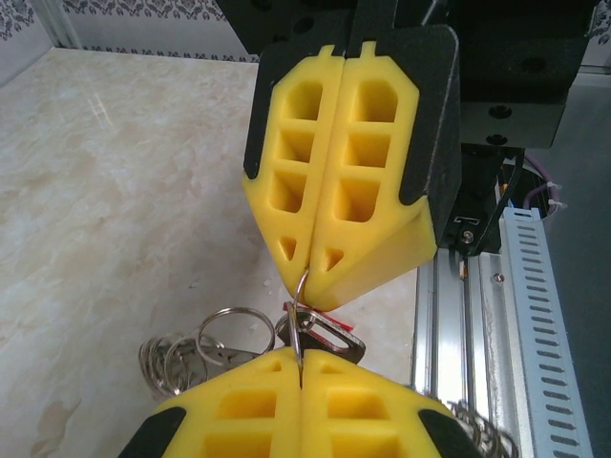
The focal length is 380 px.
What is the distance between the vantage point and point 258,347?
0.33m

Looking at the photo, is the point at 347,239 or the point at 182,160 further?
the point at 182,160

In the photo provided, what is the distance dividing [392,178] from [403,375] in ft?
0.90

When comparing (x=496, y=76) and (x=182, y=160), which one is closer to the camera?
(x=496, y=76)

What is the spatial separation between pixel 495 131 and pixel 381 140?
63mm

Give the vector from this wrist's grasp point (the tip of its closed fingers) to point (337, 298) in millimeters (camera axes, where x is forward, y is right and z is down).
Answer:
(7, 9, -17)

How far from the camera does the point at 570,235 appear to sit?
0.39m

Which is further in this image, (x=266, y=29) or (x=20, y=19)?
(x=20, y=19)

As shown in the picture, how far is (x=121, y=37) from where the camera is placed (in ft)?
2.47

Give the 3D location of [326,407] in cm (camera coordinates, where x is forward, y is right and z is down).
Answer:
(6.6, 0.5, 3.1)

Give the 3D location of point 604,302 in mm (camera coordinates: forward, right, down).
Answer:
(344, 284, 66)

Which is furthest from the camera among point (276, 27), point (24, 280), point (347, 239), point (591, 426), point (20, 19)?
point (20, 19)

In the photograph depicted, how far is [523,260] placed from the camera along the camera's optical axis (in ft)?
1.24

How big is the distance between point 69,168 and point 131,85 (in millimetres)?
206

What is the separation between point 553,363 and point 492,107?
0.949ft

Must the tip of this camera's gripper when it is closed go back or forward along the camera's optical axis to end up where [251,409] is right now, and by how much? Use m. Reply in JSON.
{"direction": "back", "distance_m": 0.020}

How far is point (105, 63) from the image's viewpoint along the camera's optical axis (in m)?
0.68

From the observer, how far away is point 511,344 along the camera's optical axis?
0.32m

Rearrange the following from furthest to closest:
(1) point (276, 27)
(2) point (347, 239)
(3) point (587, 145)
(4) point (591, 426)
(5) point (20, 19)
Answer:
(5) point (20, 19)
(3) point (587, 145)
(4) point (591, 426)
(1) point (276, 27)
(2) point (347, 239)

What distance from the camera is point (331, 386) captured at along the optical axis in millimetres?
72

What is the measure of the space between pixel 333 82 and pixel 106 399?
32.7 cm

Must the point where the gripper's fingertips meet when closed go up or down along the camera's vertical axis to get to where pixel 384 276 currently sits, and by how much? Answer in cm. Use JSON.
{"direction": "up", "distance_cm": 2.2}

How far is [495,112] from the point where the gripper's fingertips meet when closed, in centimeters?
9.9

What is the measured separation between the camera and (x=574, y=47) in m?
0.09

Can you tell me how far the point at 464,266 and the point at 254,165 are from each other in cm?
33.2

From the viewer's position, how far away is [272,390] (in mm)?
72

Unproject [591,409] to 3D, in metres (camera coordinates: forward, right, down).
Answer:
(0.290, 0.228, 0.139)
